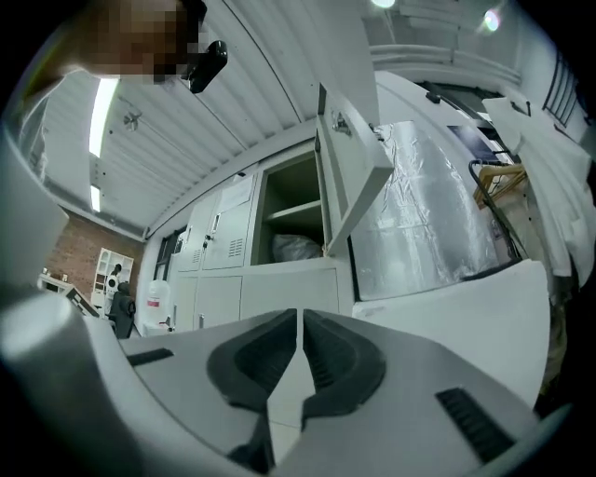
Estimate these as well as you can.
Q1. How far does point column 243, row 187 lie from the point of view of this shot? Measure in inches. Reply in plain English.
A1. 23.8 inches.

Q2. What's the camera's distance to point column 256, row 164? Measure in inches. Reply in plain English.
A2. Looks like 59.7 inches.

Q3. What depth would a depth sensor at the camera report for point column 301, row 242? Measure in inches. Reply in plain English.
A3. Close to 20.9 inches.

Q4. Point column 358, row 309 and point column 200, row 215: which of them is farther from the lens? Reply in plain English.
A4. Point column 200, row 215 is more distant.

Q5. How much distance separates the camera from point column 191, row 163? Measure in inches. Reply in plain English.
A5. Point column 191, row 163 sits about 62.7 inches away.

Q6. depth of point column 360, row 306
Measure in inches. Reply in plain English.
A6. It's 9.4 inches away.

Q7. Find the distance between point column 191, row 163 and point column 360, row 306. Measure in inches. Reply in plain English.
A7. Around 97.4 inches, point to point.

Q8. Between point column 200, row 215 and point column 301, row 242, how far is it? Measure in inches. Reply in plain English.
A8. It's about 25.1 inches.

